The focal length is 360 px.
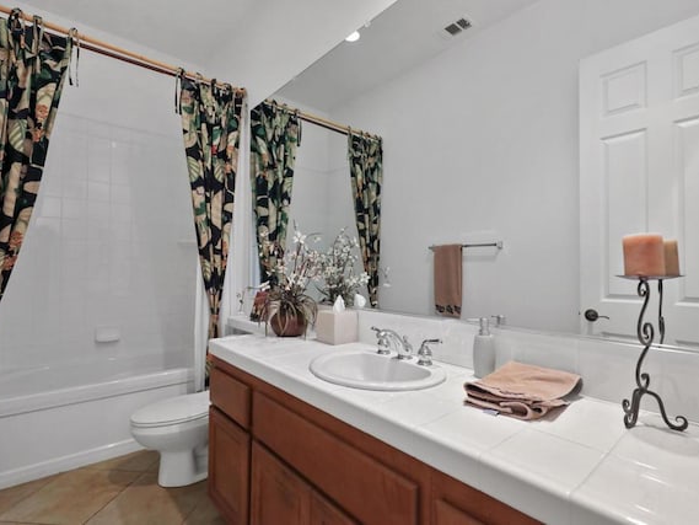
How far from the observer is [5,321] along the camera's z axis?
2383 millimetres

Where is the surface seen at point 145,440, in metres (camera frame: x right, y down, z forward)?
(-1.00, 0.87, 1.73)

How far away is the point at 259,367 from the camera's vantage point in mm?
1274

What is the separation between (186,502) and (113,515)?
0.31m

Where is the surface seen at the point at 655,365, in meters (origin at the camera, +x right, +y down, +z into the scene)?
(0.74, 0.25, 0.87)

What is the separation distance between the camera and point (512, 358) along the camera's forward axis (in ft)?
3.71

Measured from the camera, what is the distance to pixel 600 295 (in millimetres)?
984

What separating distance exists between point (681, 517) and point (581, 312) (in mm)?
593

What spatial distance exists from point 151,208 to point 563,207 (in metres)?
2.96

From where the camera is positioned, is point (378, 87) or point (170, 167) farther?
point (170, 167)

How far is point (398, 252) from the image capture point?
1.54m

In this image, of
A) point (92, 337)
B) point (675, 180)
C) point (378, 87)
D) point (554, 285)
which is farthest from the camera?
point (92, 337)

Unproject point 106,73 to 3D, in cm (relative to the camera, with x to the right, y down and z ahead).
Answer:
(-185, -144, 268)

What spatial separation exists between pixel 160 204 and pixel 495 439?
3.06m

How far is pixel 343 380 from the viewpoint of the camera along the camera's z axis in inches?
40.7

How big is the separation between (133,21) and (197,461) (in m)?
2.88

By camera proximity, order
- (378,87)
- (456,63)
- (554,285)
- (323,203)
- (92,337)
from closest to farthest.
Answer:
(554,285)
(456,63)
(378,87)
(323,203)
(92,337)

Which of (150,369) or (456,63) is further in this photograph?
(150,369)

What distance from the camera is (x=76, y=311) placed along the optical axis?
2.64 metres

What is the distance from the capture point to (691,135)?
0.84 metres

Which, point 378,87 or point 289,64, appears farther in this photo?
point 289,64

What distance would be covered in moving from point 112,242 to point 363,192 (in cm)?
221

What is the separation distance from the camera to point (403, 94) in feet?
4.89
